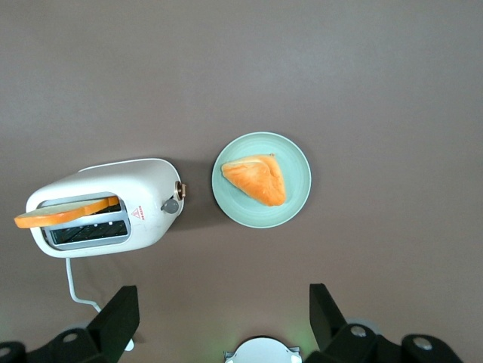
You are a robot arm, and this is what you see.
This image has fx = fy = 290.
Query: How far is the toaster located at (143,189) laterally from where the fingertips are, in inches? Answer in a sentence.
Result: The horizontal offset in the image from the tool tip to the toaster located at (143,189) is 5.9 in left.
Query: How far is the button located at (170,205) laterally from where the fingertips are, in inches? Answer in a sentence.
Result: The horizontal offset in the image from the tool tip to the button located at (170,205) is 4.4 in left.
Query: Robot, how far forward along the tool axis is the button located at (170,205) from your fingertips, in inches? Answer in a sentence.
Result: To be level with the button located at (170,205), the gripper must still advance 12.5 in.
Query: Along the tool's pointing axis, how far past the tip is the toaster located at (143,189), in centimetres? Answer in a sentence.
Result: For the fingertips to be even with the toaster located at (143,189), the arm must advance 30.4 cm.
